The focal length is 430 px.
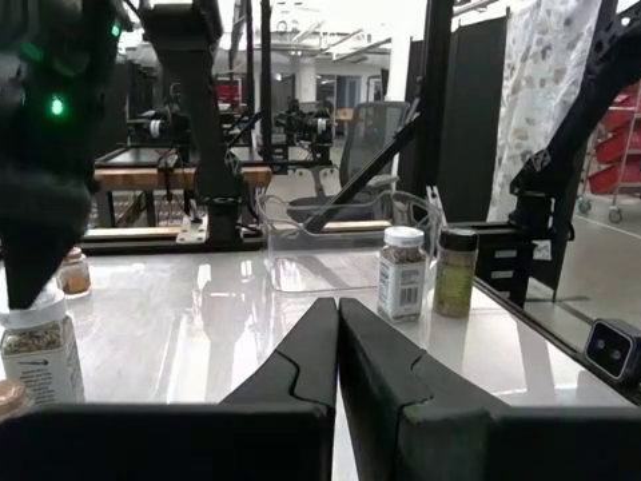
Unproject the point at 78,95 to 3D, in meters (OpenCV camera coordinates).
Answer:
(-0.160, -0.096, 0.277)

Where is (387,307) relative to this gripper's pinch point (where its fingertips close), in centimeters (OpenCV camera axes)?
(7.7, 6.2, 42.3)

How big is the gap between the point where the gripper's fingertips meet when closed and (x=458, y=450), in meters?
0.07

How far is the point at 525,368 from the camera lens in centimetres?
44.0

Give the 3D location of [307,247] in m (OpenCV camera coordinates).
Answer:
(-0.024, 0.013, 0.788)

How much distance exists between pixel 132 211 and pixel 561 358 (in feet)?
6.17

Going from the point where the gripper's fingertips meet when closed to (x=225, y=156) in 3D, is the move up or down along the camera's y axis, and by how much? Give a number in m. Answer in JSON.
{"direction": "up", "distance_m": 0.152}

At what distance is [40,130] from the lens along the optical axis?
26.9 cm

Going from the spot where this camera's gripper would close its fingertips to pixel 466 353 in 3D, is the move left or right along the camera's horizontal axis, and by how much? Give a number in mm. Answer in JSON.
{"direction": "right", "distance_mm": 149}

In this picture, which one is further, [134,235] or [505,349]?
[134,235]

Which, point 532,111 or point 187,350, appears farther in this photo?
point 532,111

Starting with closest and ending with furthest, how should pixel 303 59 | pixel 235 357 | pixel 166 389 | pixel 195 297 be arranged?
pixel 166 389
pixel 235 357
pixel 195 297
pixel 303 59

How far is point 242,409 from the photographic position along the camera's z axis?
0.111 feet

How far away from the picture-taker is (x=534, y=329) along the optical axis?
1.697 feet

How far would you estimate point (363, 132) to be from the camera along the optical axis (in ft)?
9.40

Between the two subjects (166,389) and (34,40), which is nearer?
(34,40)

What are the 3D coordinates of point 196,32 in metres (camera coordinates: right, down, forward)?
(-0.146, -0.245, 0.502)

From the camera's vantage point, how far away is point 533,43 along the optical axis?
2979mm

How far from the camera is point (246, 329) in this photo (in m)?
0.50

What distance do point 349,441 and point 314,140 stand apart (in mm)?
1905

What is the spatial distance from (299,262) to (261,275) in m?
0.09

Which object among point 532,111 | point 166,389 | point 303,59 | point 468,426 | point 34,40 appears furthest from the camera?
point 303,59

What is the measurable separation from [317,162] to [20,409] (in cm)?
192.6

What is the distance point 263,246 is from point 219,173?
0.16m

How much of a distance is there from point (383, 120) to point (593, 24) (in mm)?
1239

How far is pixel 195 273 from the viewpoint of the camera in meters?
0.66

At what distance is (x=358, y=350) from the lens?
8.0cm
